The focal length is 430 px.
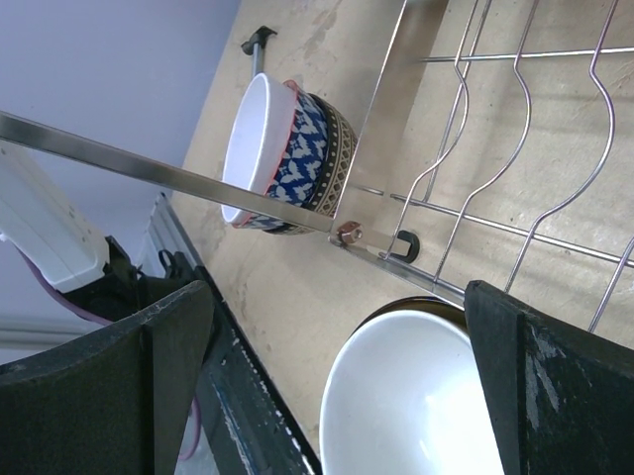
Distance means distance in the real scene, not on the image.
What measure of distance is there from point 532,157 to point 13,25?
68.4 centimetres

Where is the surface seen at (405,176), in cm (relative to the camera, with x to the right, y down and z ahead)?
(6.6, -4.5, 31.4)

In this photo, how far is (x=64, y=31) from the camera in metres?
0.63

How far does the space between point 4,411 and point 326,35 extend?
45.3cm

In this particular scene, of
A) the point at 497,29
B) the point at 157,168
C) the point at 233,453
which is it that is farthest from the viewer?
the point at 233,453

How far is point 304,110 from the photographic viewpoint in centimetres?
28.7

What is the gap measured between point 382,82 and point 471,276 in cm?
12.4

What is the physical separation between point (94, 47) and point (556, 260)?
2.259ft

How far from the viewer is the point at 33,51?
2.036ft

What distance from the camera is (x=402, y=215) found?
30.3cm

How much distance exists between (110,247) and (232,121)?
0.24 metres

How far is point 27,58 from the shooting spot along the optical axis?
2.036 ft

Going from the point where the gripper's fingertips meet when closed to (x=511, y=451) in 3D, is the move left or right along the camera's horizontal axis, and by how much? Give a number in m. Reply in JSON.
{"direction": "right", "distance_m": 0.043}

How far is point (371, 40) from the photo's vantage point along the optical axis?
38.1cm

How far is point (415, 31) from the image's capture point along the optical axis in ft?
0.78

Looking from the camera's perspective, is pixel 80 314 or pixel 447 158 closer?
pixel 447 158

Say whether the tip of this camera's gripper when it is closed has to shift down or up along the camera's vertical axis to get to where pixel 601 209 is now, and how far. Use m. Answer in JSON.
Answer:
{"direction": "up", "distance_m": 0.032}

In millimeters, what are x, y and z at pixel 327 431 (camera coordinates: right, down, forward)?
(6, 102, 223)

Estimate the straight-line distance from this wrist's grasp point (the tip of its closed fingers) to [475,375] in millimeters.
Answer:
112

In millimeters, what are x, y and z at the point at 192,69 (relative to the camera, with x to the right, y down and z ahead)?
(-202, -275, 718)

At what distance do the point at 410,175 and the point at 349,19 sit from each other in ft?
0.66

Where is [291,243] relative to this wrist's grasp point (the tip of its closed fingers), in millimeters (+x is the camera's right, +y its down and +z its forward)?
(-31, -11, 273)

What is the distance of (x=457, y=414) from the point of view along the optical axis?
8.77 inches

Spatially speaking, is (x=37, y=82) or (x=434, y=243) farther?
(x=37, y=82)

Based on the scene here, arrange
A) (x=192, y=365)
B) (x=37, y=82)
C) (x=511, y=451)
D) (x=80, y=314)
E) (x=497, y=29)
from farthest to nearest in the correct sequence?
1. (x=37, y=82)
2. (x=80, y=314)
3. (x=497, y=29)
4. (x=192, y=365)
5. (x=511, y=451)

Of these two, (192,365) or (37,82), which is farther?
(37,82)

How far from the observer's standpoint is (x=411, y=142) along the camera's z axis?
31.5 centimetres
